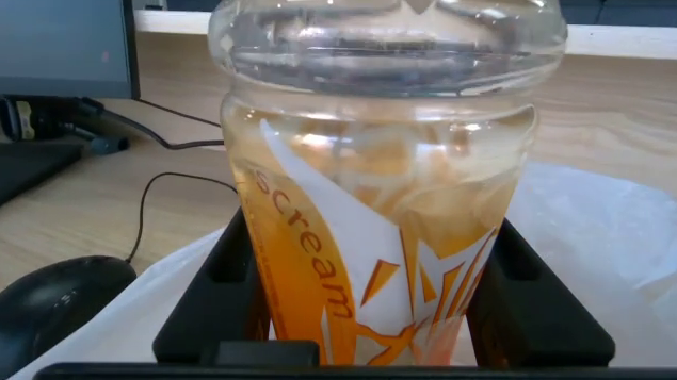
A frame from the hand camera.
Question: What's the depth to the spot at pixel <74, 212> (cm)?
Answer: I'd estimate 33.6 centimeters.

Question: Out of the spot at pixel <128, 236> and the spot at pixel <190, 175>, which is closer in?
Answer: I'd say the spot at pixel <128, 236>.

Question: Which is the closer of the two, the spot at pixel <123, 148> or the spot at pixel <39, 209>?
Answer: The spot at pixel <39, 209>, by the look of it.

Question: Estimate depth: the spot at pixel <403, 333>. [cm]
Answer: Depth: 7.7 centimeters.

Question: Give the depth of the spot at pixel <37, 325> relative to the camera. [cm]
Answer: That's 19.8 centimeters.

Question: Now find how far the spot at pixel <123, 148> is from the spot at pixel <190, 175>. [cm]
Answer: Around 13.8 centimeters.

